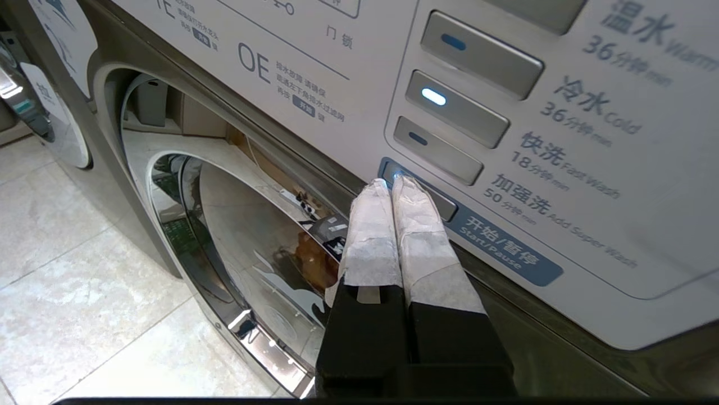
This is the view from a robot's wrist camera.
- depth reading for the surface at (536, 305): 0.133 m
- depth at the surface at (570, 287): 0.119 m
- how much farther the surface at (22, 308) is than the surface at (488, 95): 0.798 m
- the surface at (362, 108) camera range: 0.126 m
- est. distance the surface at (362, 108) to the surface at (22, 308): 1.179 m
